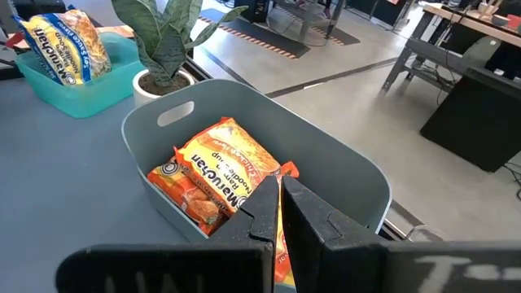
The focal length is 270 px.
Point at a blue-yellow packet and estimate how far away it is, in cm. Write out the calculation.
Location: (62, 39)
Endpoints: (37, 56), (93, 28)
Apparent size = √((93 − 37)² + (56 − 28)²) = 63 px
Physical size ≈ 10.2 cm
Depth = focal length × physical size / apparent size = 270 × 10.2 / 63 = 43.7 cm
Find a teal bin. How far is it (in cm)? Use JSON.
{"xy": [82, 100], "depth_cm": 40.7}
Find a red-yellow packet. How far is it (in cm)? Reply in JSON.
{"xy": [226, 163], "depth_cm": 33.0}
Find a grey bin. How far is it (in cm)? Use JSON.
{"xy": [340, 175], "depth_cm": 33.6}
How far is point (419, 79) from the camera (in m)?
3.120
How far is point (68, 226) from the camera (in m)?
0.301
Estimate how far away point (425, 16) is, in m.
2.265
